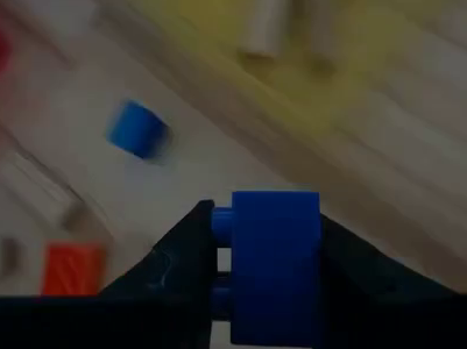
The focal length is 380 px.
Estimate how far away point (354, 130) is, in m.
0.256
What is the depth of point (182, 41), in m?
0.301
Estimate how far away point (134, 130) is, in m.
0.254
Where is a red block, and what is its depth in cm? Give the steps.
Pixel: (73, 272)
Endpoints: (46, 269), (104, 269)
Apparent size = 104 - 46 = 58 px
Actual size: about 3.8 cm
Depth = focal length * actual size / apparent size = 380 * 3.8 / 58 = 24.9 cm
